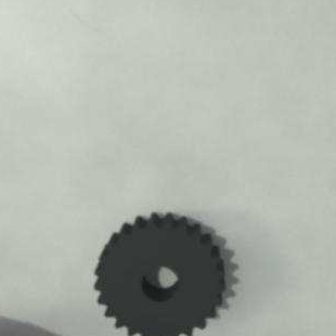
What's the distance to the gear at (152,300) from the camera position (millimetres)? 157
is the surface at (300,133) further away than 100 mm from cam yes
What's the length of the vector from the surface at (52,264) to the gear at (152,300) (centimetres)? 3.7
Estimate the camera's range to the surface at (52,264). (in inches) 6.6
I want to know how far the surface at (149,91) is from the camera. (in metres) 0.154
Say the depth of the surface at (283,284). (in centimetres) 16.5
